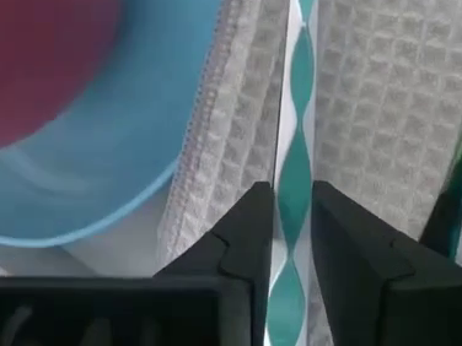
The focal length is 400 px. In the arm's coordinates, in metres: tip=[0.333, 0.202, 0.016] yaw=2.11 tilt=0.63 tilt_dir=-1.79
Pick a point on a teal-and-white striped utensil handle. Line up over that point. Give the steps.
Teal-and-white striped utensil handle: pixel (295, 88)
Where the gripper would land: (290, 195)
Error right in the picture ≈ 0.004 m
Error up in the picture ≈ 0.028 m
Picture right, in the arm's axes = (cos(yaw), sin(yaw)) = (cos(2.11), sin(2.11)) = (-0.513, 0.858)
Picture up, in the arm's axes = (-sin(yaw), cos(yaw)) = (-0.858, -0.513)
Move = error right × picture right + error up × picture up = 0.004 × (-0.513, 0.858) + 0.028 × (-0.858, -0.513) = (-0.026, -0.011) m
New position = tip + move = (0.333, 0.202) + (-0.026, -0.011) = (0.307, 0.191) m
Length of the move = √((-0.026)² + (-0.011)²) = 0.028 m
Lined up already (within 0.02 m)? 0.028 ≥ 0.02, so no
